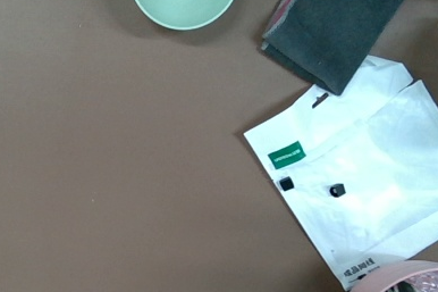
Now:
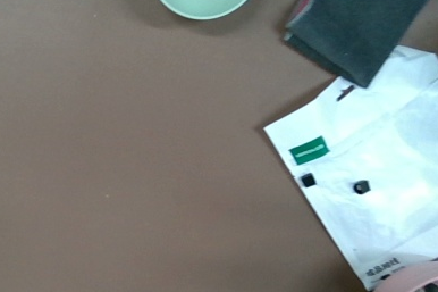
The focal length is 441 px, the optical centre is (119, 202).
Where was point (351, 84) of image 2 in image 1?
[325, 92]
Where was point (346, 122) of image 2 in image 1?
[321, 127]
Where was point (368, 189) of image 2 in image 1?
[343, 192]
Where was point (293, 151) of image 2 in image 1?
[271, 156]
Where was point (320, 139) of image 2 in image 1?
[297, 144]
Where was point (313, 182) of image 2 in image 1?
[291, 186]
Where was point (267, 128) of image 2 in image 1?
[246, 134]
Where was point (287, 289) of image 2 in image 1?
[268, 290]
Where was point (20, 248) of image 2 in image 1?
[8, 252]
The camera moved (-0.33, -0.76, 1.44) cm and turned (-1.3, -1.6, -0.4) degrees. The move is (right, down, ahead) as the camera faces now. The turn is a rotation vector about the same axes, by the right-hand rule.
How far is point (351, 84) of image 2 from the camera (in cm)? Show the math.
Match in image 1: (325, 92)
Lens distortion: small
With the camera's turn undone = (325, 92) rotated by (1.3, 1.6, 0.4) degrees = (342, 81)
Shift in x = 342 - 351 = -9 px, too small to triangulate
Estimated depth ~ 50.6 cm
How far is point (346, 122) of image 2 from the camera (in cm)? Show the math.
Match in image 1: (321, 127)
Lens distortion: small
With the camera's turn undone = (321, 127) rotated by (1.3, 1.6, 0.4) degrees = (338, 117)
Shift in x = 338 - 346 = -8 px, too small to triangulate
Estimated depth ~ 51.8 cm
